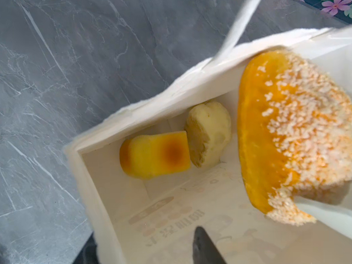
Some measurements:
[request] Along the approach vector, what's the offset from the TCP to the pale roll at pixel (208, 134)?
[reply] approx. 177 millimeters
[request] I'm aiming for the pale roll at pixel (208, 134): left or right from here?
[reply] right
